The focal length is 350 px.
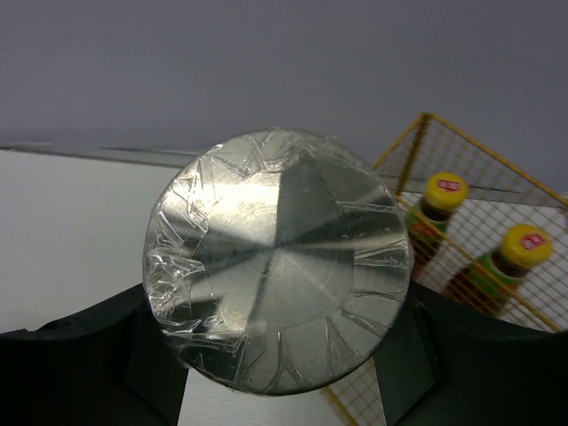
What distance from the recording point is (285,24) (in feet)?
1.363

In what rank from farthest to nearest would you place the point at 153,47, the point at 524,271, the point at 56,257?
the point at 56,257
the point at 153,47
the point at 524,271

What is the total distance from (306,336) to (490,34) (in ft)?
1.412

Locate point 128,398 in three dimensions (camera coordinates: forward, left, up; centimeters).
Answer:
(7.8, 3.4, -4.2)

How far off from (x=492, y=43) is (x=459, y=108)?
93mm

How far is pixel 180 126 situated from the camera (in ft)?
1.984

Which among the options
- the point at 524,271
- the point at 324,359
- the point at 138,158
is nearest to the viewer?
the point at 324,359

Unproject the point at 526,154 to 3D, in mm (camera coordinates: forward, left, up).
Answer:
(501, -356, 82)

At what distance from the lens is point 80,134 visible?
678 millimetres

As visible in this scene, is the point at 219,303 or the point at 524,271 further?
the point at 524,271

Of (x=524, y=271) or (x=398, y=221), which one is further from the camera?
(x=524, y=271)

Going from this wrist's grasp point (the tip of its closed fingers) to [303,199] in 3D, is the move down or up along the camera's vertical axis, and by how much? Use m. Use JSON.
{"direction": "up", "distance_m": 0.024}

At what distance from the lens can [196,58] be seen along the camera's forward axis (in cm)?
48.1

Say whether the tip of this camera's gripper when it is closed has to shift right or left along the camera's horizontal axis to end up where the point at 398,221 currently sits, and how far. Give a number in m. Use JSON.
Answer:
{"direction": "right", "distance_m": 0.030}

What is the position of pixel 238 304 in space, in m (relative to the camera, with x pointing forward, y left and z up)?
(0.085, 0.010, -0.023)

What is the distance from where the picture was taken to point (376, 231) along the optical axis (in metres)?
0.088

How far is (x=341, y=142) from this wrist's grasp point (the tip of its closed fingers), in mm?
443

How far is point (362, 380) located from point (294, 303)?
386 millimetres

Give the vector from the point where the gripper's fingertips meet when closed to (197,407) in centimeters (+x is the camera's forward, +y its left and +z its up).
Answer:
(25.9, 9.8, -21.0)

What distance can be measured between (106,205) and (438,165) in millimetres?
544

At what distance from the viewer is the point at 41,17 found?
1.558 ft

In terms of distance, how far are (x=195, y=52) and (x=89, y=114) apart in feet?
0.907

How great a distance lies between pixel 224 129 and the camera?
589 millimetres

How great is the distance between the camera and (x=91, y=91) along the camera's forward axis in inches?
22.72

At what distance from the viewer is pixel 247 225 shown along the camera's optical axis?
0.293ft

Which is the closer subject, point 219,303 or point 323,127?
point 219,303
